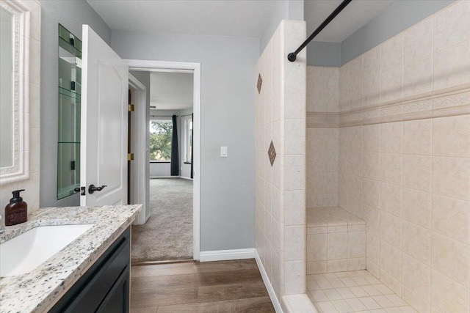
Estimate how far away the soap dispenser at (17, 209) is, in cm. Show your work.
Endpoints: (15, 190), (16, 224)
True size ≈ 15.9 cm
Apparent size = sqrt((16 - 15)^2 + (224 - 190)^2) = 34 px
Focal length ≈ 230 px
Distance from the camera = focal length * true size / apparent size = 230 * 15.9 / 34 = 107.6 cm
